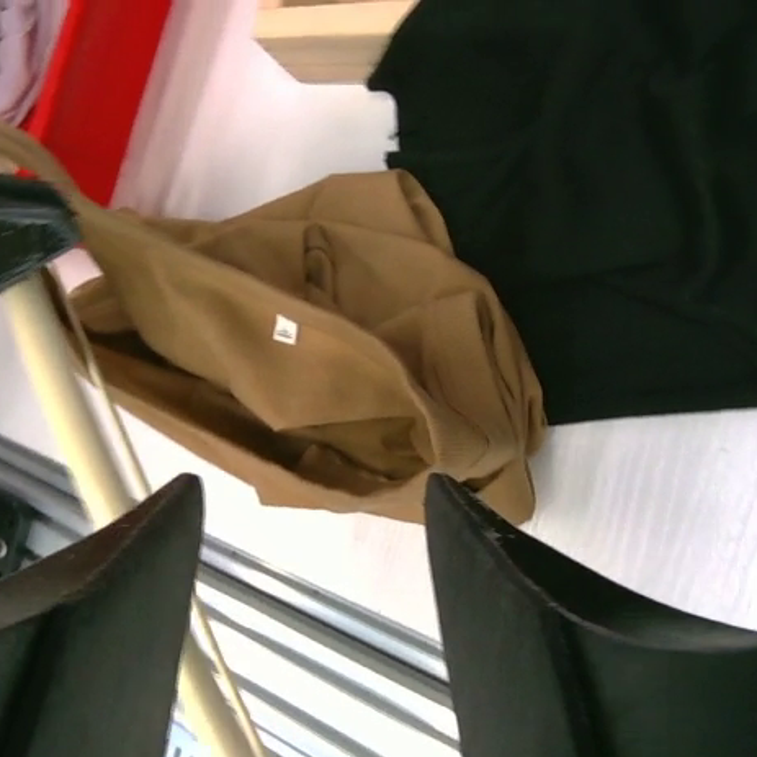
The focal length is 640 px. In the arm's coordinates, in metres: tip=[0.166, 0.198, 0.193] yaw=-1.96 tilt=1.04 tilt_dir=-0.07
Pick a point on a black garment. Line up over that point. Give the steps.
Black garment: at (635, 162)
Going straight down, the gripper lands at: (496, 470)
Error right in the image ≈ 0.069 m
Error up in the image ≈ 0.128 m
Image right, in the arm's axes = (cos(yaw), sin(yaw)) = (cos(-1.96), sin(-1.96)) = (-0.379, -0.925)
Image up, in the arm's axes = (-sin(yaw), cos(yaw)) = (0.925, -0.379)
Move = error right × image right + error up × image up = 0.069 × (-0.379, -0.925) + 0.128 × (0.925, -0.379) = (0.092, -0.112) m
Goal = tip + move = (0.166, 0.198) + (0.092, -0.112) = (0.258, 0.086) m
Length of the move = √(0.092² + (-0.112)²) = 0.145 m
Already lined up (within 0.02 m)? 0.145 ≥ 0.02, so no
